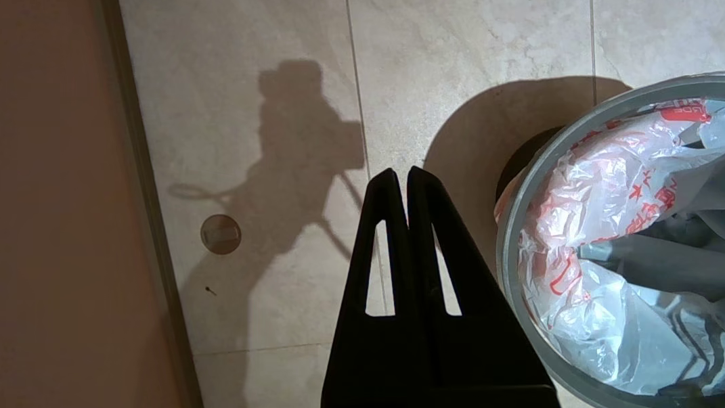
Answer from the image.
Query: From where the camera sits, does the surface at (144, 43) lie nearer than the surface at (19, 279)?
Result: No
Query: Estimate the camera's range to the surface at (501, 116).
Result: The camera is 600 mm from the surface at (501, 116).
Query: Compare the depth of the surface at (210, 327) and the surface at (619, 375); which is closer to the camera?
Result: The surface at (619, 375), it seems.
Query: Distance of the surface at (355, 206) from the lens?
Result: 637 mm or so.
